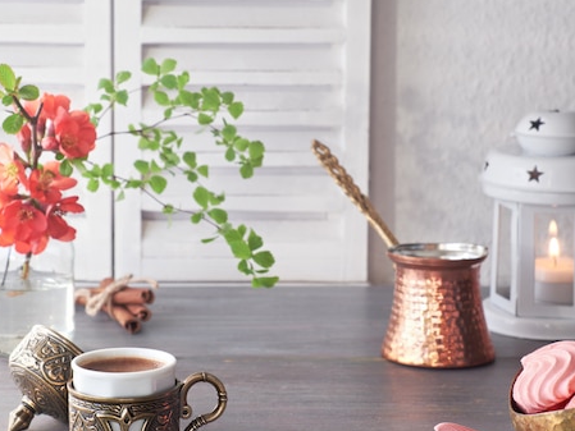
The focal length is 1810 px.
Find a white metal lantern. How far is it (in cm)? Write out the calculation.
Location: (553, 230)
Edge pixels: (553, 338), (556, 110)
Apparent size = √((556 - 553)² + (338 - 110)²) = 228 px
True size ≈ 17.7 cm
Distance = focal length × true size / apparent size = 1810 × 17.7 / 228 = 140.5 cm
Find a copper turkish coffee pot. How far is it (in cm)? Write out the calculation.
Location: (425, 293)
Edge pixels: (315, 140), (471, 365)
Apparent size = √((471 - 315)² + (365 - 140)²) = 274 px
True size ≈ 19.9 cm
Distance = focal length × true size / apparent size = 1810 × 19.9 / 274 = 131.5 cm
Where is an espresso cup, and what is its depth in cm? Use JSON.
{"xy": [132, 416], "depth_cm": 103.8}
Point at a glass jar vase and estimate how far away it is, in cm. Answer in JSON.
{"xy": [21, 289], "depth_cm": 134.2}
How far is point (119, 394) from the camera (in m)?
1.040
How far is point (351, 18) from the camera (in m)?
1.568
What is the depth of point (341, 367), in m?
1.307
